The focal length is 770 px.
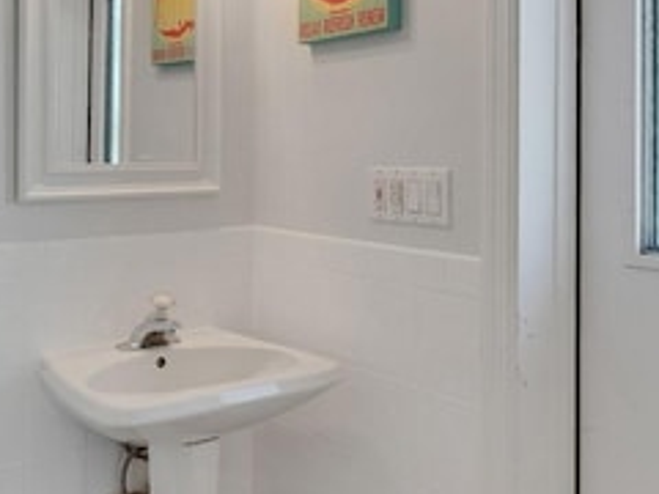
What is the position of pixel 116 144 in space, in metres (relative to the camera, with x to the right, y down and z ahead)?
(-0.50, -0.24, 1.70)

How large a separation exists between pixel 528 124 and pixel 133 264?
0.91 meters

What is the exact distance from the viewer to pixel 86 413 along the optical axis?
1421 mm

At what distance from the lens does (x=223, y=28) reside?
189 cm

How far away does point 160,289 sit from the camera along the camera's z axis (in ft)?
6.00

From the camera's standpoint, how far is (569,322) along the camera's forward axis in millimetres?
1591

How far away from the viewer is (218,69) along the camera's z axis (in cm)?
188

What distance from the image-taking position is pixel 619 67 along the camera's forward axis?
148 cm

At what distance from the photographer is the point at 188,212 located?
188 cm

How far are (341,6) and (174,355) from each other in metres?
0.87

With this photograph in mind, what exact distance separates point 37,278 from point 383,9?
0.94 m

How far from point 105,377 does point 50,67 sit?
680 millimetres

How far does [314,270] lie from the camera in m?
1.87

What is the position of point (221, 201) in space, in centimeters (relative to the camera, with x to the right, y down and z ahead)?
(-29, -12, 195)

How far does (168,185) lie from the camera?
1.82m

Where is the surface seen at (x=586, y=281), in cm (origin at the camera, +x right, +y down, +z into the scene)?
(46, 5, 159)

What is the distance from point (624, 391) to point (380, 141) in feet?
2.11

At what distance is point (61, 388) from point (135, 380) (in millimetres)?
212
